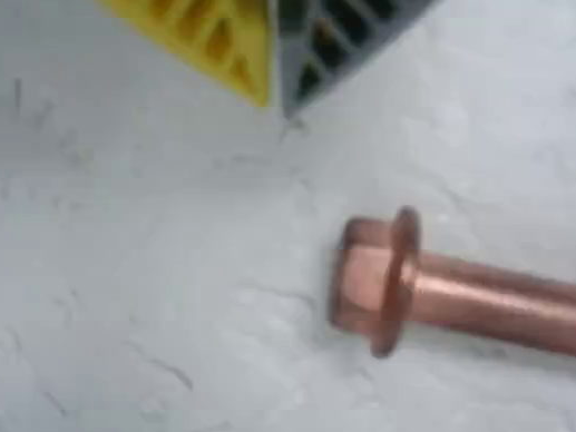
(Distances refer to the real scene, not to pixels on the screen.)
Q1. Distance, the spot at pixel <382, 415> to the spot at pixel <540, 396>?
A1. 49 millimeters.

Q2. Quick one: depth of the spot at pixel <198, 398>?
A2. 150 millimeters.

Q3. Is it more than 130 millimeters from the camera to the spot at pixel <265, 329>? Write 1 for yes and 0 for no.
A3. 1

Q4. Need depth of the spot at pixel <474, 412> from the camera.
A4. 155 millimeters.

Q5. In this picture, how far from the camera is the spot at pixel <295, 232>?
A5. 165 millimeters.

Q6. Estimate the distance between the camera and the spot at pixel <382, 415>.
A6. 153 millimeters.

